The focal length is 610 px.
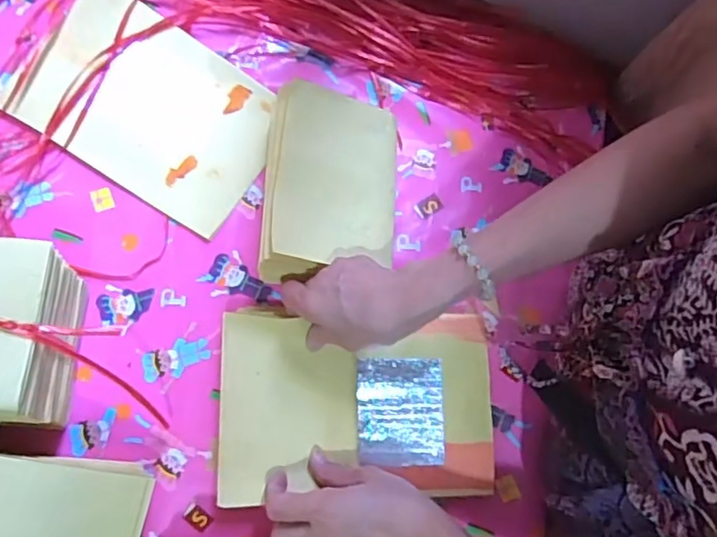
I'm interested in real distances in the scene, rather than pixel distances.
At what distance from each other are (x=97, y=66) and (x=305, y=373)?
35.7 cm

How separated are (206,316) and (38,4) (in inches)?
13.94

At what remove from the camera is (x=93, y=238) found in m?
0.559

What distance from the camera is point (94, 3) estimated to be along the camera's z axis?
0.574 meters

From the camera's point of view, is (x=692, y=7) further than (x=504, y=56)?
No

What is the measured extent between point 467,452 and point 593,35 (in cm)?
45.1

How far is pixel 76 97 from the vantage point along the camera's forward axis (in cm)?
57.9

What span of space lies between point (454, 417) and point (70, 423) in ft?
1.083

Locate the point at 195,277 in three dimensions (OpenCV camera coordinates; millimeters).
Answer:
(-150, 8, 559)

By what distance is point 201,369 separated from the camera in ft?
1.781

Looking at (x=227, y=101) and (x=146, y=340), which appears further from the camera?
(x=227, y=101)

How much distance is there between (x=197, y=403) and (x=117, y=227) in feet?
0.593

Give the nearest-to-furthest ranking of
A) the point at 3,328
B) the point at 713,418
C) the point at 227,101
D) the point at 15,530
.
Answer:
the point at 713,418 → the point at 3,328 → the point at 15,530 → the point at 227,101

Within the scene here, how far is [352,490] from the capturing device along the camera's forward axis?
1.498 feet

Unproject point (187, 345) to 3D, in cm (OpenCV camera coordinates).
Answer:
(-15.4, 6.9, 54.5)

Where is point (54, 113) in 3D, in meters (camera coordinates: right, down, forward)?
(-0.285, -0.146, 0.569)

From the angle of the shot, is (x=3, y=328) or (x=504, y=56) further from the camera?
(x=504, y=56)

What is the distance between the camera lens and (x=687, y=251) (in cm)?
32.6

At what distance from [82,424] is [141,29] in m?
0.374

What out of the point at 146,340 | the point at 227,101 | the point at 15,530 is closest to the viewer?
the point at 15,530

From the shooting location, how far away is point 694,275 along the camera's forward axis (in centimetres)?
30.5

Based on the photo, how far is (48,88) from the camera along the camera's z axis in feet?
1.867

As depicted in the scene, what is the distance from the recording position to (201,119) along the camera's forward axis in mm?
594
